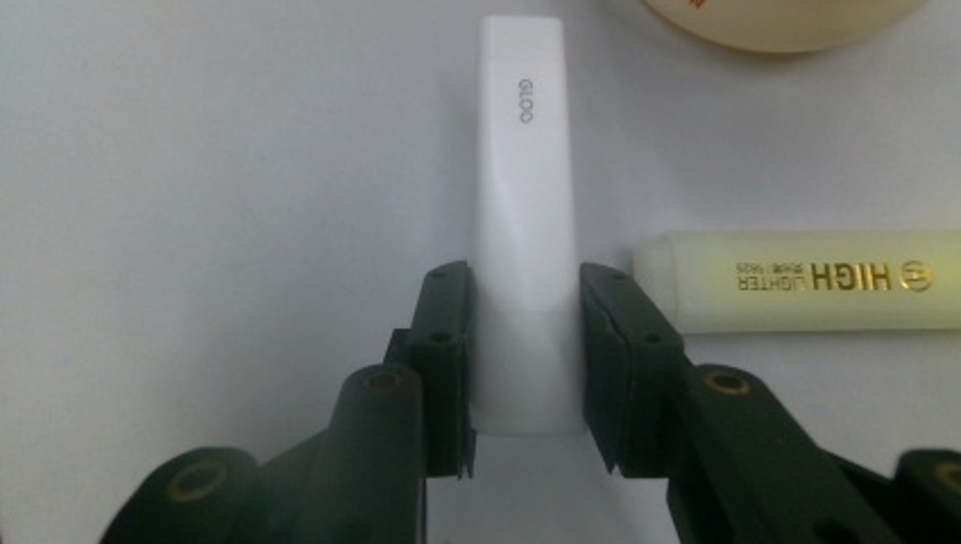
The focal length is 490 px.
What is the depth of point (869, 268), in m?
0.117
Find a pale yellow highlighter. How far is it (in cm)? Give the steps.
Location: (803, 279)
Edge pixels: (795, 231), (796, 328)
Size in the image = sqrt((796 - 795)**2 + (328 - 231)**2) = 97 px
Physical size ~ 2.4 cm
Depth = focal length * physical size / size in the image = 490 * 2.4 / 97 = 12.1 cm
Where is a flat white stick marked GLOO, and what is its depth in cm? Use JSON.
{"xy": [522, 214], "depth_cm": 8.3}
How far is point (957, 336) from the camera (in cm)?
12.6
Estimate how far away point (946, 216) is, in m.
0.132
